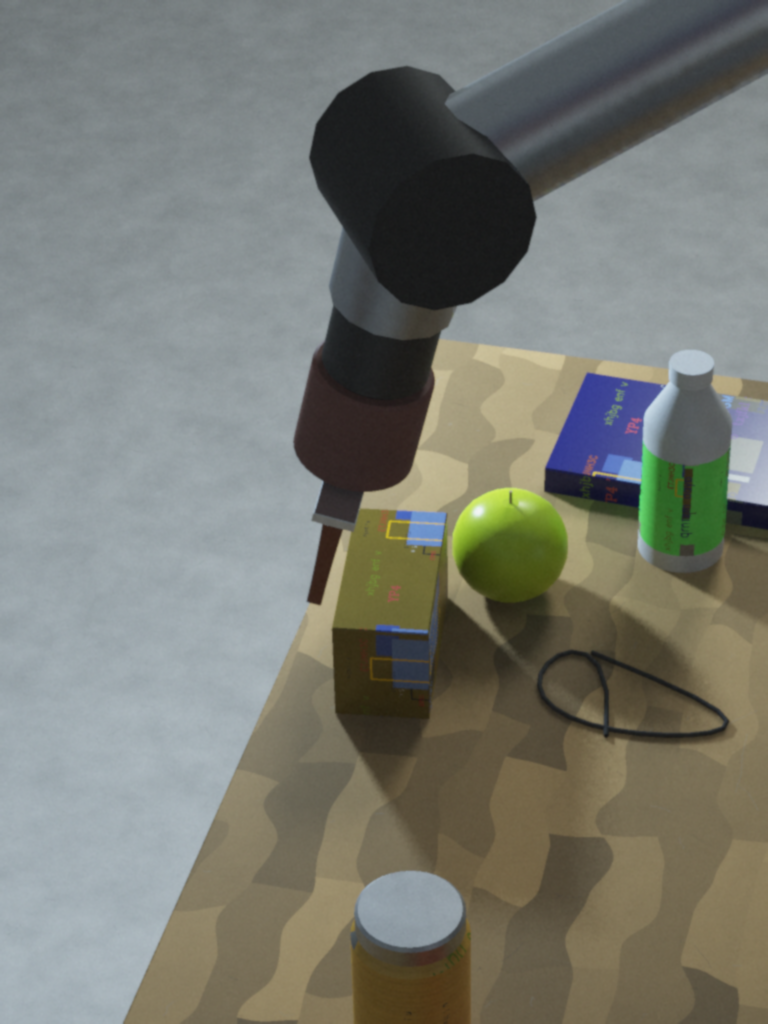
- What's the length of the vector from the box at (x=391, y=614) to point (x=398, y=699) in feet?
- 0.2 feet.
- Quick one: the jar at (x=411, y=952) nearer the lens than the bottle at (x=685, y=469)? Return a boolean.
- True
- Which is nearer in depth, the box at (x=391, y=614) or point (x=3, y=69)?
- The box at (x=391, y=614).
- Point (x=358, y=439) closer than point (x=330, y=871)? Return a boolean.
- True
